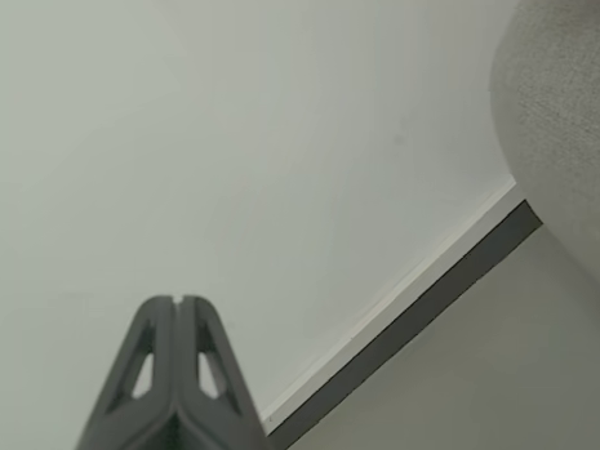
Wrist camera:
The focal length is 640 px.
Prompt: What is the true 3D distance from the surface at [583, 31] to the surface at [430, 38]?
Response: About 31.1 centimeters.

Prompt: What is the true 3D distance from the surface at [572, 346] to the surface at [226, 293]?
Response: About 35.3 centimeters.

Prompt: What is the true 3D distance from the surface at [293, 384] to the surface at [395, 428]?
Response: About 13.6 centimeters.

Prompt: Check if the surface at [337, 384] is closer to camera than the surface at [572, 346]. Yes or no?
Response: No.

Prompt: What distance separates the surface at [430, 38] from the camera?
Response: About 64.1 centimeters.

